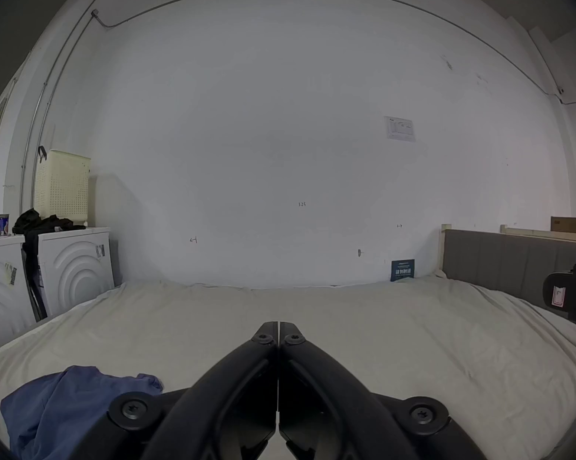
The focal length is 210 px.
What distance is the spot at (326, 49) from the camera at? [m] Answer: 1.116
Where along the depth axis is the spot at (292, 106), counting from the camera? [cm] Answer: 113.8
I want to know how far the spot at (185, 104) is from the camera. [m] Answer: 1.114
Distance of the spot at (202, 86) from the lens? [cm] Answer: 110.8
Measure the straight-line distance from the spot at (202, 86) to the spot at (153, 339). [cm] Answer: 143.2
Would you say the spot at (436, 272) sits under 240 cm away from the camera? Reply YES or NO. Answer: YES
